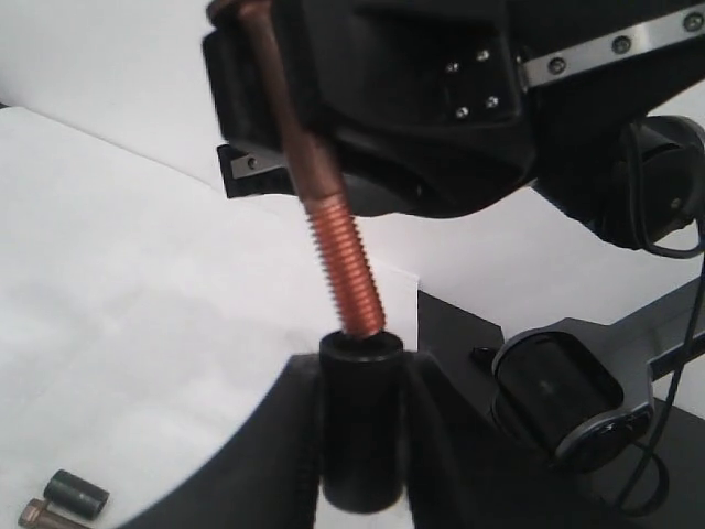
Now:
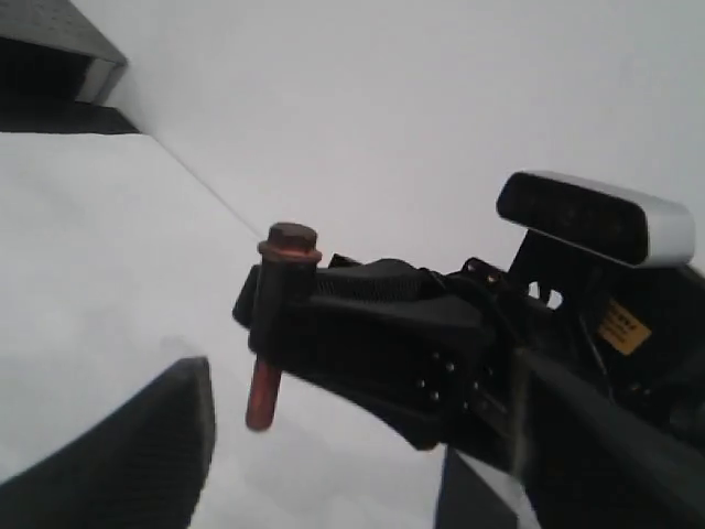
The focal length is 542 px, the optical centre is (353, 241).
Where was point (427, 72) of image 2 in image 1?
out of view
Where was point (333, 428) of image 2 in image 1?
[308, 315]
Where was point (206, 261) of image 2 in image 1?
[127, 210]
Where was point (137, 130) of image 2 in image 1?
[5, 106]
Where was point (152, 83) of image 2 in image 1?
out of view
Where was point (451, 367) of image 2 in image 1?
moved
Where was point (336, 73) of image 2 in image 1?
out of view
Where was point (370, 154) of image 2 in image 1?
hidden
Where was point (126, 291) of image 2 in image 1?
[47, 265]
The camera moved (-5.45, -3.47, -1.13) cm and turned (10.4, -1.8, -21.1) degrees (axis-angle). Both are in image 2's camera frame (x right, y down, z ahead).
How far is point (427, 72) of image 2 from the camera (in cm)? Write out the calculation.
Same point in image 1: out of view, so can't triangulate
Depth: about 61.2 cm
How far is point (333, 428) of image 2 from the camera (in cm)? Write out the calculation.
Same point in image 1: (308, 315)
Lens distortion: small
Without the rotation = (308, 315) rotated by (-10.4, 1.8, 21.1) degrees = (281, 397)
Disparity in x = 281 - 333 = -52 px
Pixels from centre = 281 - 353 = -72 px
Depth = (focal length * move right - pixels from centre * move ahead) / disparity = (542 * (-5.45) - (-72) * (-1.13)) / (-52) = (-2953.9 - 81.36) / (-52) = -3035.26 / (-52) = 58.4 cm
